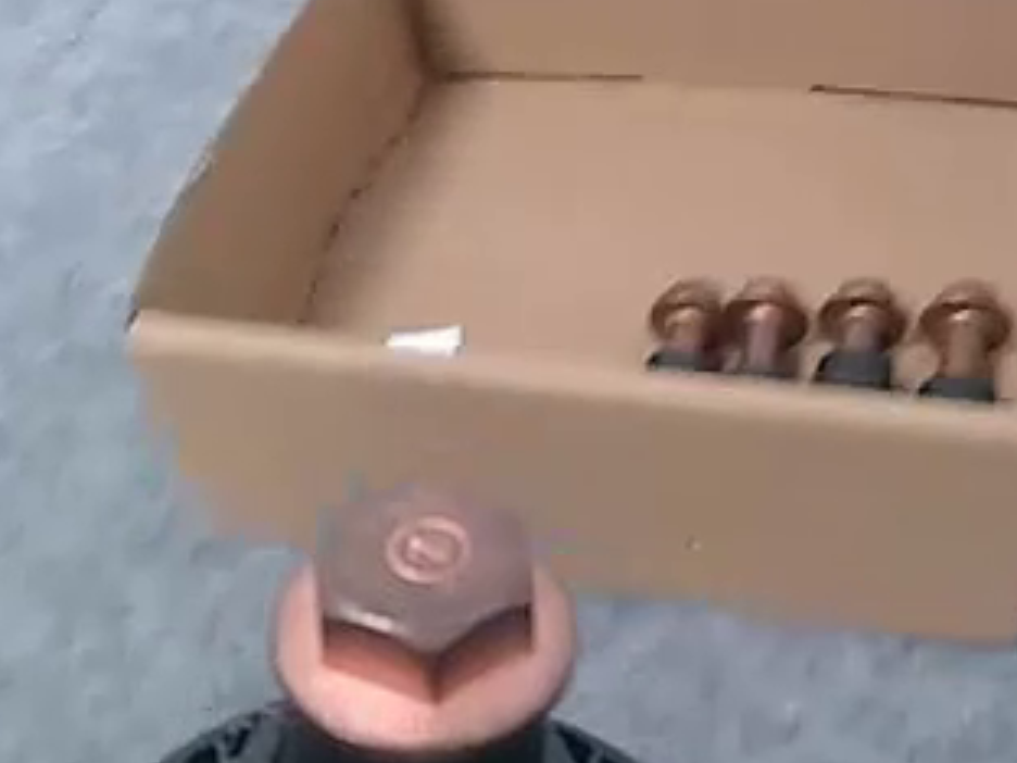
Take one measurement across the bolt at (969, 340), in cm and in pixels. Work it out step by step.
Real size ≈ 1.8 cm
Endpoints: (924, 335), (1002, 345)
Size in the image = √((1002 − 924)² + (345 − 335)²) = 79 px
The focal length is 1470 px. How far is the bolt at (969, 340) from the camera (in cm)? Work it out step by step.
Depth = focal length × real size ÷ size in the image = 1470 × 1.8 ÷ 79 = 33.5 cm
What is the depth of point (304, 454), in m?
0.312
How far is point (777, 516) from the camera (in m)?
0.286
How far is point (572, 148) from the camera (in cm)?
42.1
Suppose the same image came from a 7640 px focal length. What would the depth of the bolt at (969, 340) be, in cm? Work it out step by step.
Depth = focal length × real size ÷ size in the image = 7640 × 1.8 ÷ 79 = 174.1 cm
